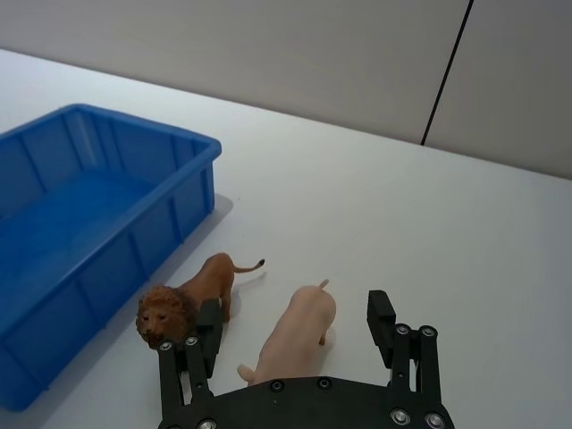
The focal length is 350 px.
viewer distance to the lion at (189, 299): 19.9 centimeters
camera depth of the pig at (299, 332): 20.0 centimeters
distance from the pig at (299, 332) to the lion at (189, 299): 6.5 centimeters
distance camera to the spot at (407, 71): 44.5 centimeters
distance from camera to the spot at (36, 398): 20.5 centimeters
